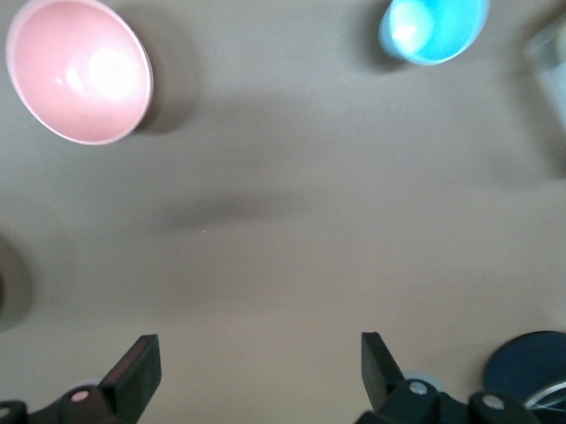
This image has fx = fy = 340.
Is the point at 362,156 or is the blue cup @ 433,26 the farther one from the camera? The point at 362,156
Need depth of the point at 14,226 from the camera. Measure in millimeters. 454 millimeters
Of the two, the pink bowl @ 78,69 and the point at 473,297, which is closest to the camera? The pink bowl @ 78,69
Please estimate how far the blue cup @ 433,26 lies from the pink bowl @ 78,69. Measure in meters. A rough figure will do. 0.38 meters
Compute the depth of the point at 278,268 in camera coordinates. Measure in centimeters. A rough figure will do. 47 centimeters
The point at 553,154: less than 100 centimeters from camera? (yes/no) Yes
